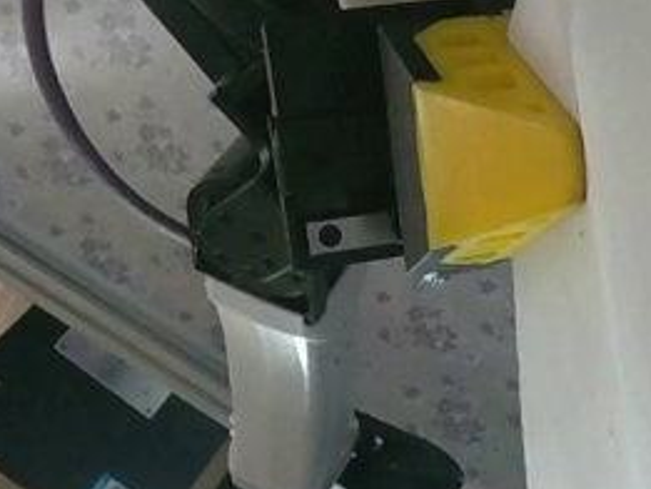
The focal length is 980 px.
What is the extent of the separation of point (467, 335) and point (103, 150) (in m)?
0.329

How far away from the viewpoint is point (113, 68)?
802 mm

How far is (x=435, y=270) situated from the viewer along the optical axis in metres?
0.228

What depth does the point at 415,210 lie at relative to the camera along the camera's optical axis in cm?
21.2

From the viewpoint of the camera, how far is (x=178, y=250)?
0.828 metres

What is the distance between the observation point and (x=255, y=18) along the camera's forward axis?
315mm

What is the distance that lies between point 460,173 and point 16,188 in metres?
0.716

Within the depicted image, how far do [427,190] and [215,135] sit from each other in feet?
1.977

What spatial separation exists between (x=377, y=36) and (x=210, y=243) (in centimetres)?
18.7

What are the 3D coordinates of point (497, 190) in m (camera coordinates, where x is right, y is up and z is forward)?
(0.034, 0.010, 0.189)

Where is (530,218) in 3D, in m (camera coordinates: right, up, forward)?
(0.040, 0.005, 0.187)

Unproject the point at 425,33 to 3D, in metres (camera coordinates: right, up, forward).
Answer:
(0.023, 0.047, 0.218)

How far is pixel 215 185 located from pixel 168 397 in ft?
2.046

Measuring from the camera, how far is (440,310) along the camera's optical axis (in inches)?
29.38

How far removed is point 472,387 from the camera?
75.0cm

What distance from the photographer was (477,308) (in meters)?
0.737

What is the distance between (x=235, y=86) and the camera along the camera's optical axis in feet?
1.131
